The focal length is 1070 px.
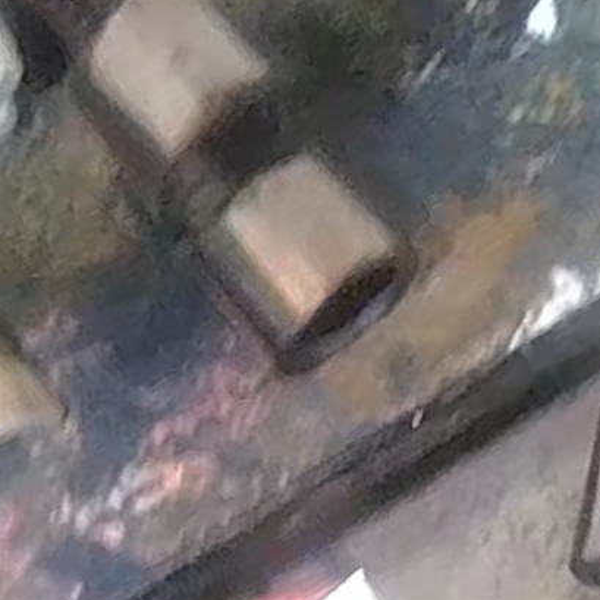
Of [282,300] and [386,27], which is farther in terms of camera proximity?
[386,27]

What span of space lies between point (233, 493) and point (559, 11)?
0.289 meters

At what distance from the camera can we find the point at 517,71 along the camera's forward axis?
0.528 m

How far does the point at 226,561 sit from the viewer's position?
1.463 ft

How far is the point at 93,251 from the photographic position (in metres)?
0.502

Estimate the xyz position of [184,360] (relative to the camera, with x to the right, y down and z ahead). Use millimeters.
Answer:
(-51, 27, 481)

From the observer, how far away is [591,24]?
533mm

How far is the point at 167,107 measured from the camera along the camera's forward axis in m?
0.395

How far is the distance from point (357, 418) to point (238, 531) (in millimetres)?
71

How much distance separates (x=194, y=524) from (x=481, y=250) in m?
0.179

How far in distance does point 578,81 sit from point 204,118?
0.708ft

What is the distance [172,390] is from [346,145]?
14.5 centimetres

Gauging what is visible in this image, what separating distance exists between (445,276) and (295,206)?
0.289ft

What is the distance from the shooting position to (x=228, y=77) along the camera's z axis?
1.301 feet

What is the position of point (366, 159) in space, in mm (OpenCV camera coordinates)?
(32, -67, 516)

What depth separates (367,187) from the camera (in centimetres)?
51.3

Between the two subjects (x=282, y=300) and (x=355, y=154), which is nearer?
(x=282, y=300)

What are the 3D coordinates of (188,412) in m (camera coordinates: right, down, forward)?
(-0.049, 0.050, 0.471)

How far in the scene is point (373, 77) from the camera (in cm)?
52.9

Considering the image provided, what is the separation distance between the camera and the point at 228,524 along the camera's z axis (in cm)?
44.9
